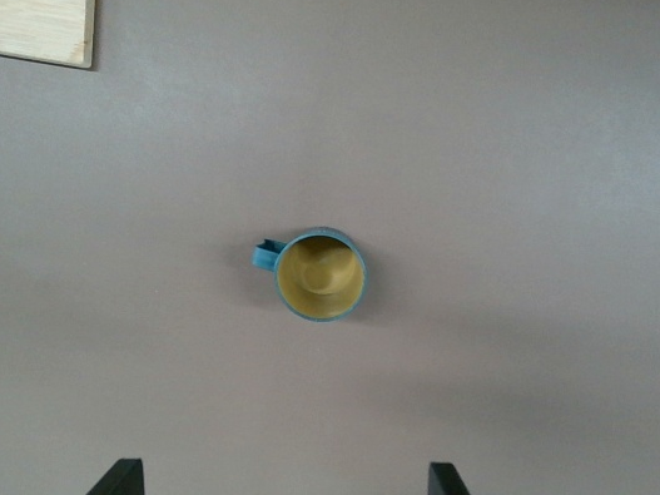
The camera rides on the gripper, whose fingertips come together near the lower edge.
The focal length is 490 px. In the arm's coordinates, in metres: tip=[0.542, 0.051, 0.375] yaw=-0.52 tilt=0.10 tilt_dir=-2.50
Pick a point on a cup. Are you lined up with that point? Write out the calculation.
Cup: at (321, 270)
Going straight down, the gripper lands at: (322, 281)
Error right in the image ~ -0.001 m
Error up in the image ~ 0.012 m
Image right, in the arm's axes = (cos(yaw), sin(yaw)) = (cos(-0.52), sin(-0.52)) = (0.868, -0.497)
Image up, in the arm's axes = (-sin(yaw), cos(yaw)) = (0.497, 0.868)
Move = error right * image right + error up * image up = -0.001 * (0.868, -0.497) + 0.012 * (0.497, 0.868) = (0.005, 0.011) m
Goal = tip + move = (0.542, 0.051) + (0.005, 0.011) = (0.547, 0.062) m
Distance to move = sqrt(0.005**2 + 0.011**2) = 0.012 m
Lined up (within 0.02 m)? 0.012 < 0.02, so yes
